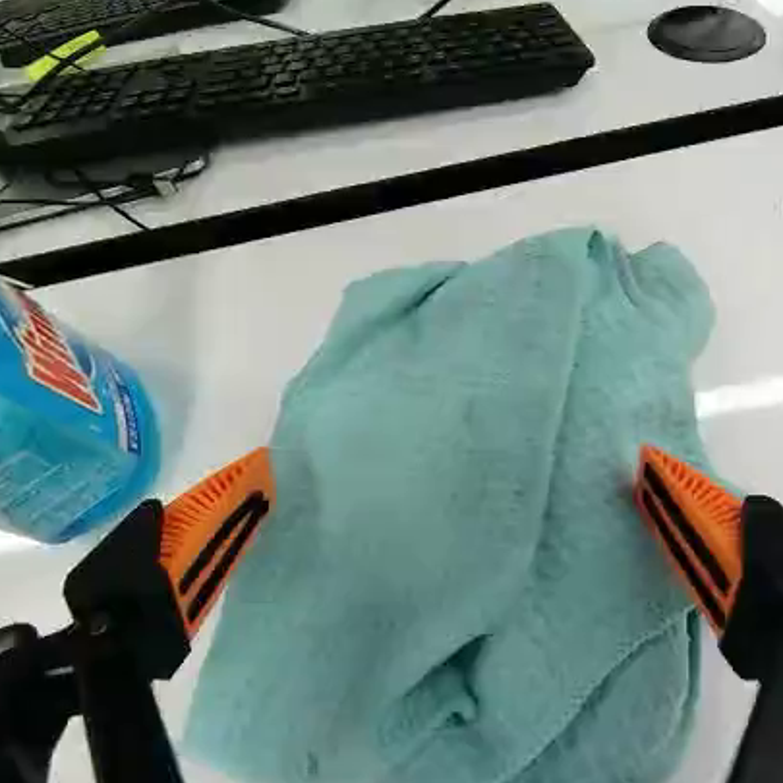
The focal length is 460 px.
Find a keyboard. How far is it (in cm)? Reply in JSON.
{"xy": [308, 86], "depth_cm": 33.6}
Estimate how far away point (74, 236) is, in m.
0.313
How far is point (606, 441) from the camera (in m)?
0.179
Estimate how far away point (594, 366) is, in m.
0.198
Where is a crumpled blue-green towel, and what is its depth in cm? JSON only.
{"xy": [480, 476], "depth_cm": 17.9}
